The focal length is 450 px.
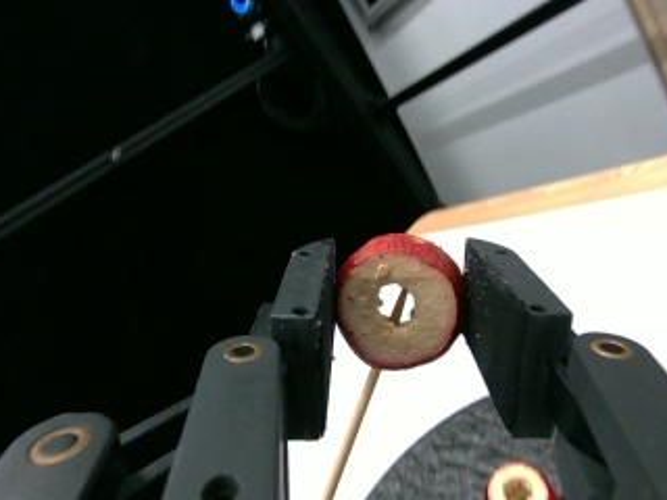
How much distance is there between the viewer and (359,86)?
146.9 cm

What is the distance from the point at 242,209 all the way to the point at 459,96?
2.843 ft

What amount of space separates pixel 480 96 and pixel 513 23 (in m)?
0.54

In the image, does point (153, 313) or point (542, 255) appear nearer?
point (542, 255)

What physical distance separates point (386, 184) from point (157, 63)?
2.685ft

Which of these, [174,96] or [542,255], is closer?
[542,255]

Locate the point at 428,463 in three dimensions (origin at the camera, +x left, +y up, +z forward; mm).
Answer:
(-49, -110, 230)

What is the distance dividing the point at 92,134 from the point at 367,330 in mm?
1254

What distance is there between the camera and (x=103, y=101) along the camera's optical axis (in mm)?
1173

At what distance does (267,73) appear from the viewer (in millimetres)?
1432

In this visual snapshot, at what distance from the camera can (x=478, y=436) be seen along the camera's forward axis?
225 millimetres

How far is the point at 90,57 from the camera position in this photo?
116.6 cm

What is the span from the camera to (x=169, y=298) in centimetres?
125.1

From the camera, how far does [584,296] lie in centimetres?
28.2

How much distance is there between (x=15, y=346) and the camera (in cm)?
105.9

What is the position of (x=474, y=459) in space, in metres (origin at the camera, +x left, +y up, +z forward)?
(-0.069, -0.103, 0.218)
